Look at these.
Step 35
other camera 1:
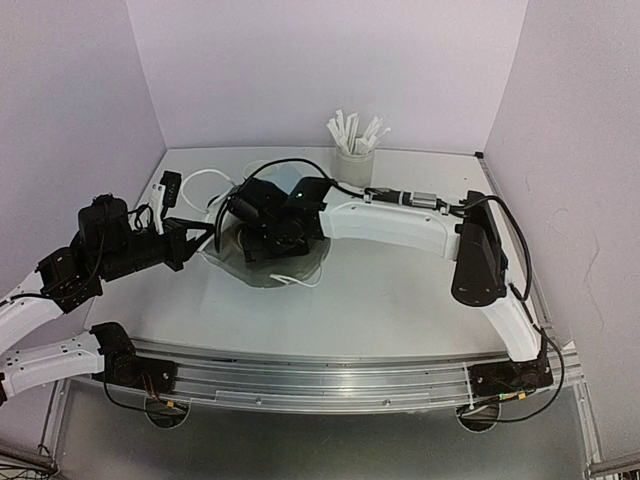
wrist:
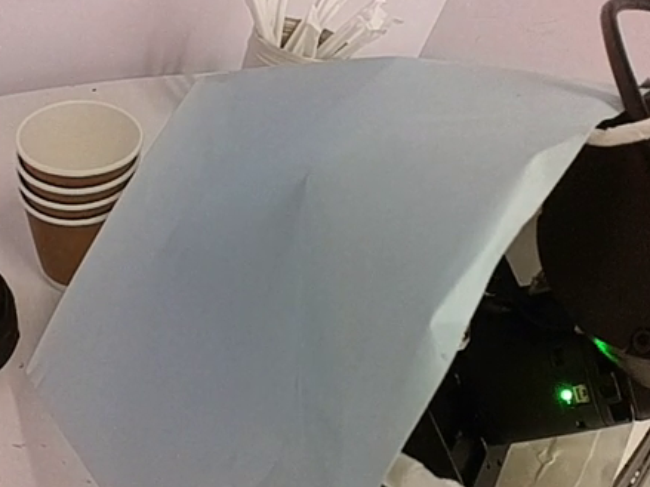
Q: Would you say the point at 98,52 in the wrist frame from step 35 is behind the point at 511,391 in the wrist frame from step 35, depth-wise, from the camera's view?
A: yes
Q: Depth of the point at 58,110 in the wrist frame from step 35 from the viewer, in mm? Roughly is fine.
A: The camera is 318 mm from the point at 58,110 in the wrist frame from step 35.
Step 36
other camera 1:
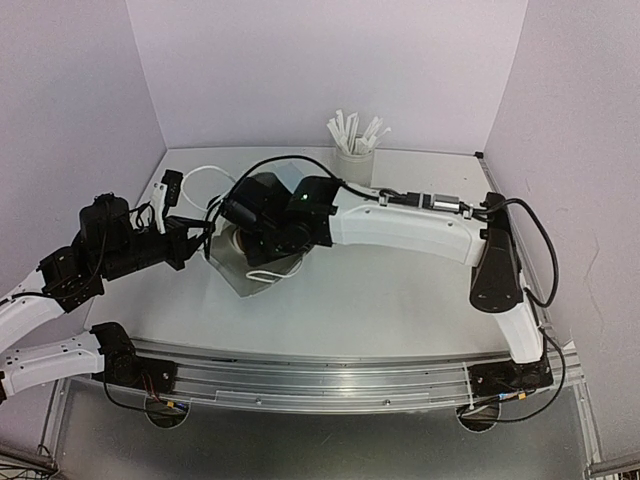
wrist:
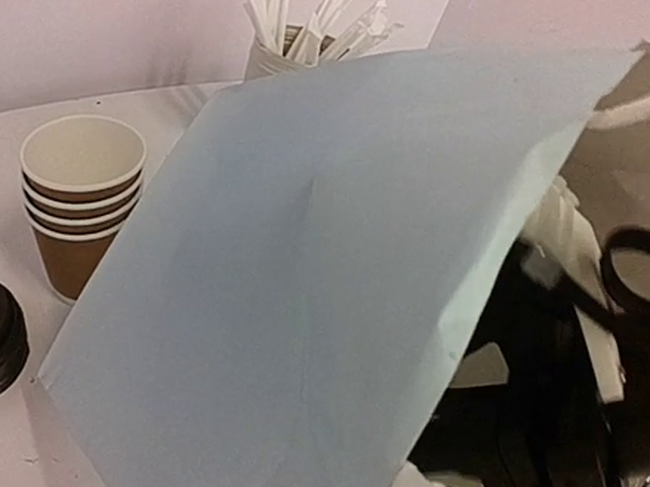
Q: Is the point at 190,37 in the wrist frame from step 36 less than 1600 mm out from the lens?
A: yes
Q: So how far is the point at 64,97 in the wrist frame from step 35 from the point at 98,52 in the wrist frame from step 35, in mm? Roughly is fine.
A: I'd say 81 mm.
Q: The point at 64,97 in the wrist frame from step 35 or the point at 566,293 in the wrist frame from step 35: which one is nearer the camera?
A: The point at 566,293 in the wrist frame from step 35 is in front.
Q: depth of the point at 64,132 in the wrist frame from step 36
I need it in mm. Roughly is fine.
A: Looks like 324 mm.
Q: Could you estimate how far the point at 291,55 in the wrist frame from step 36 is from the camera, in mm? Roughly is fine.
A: Looks like 495 mm.
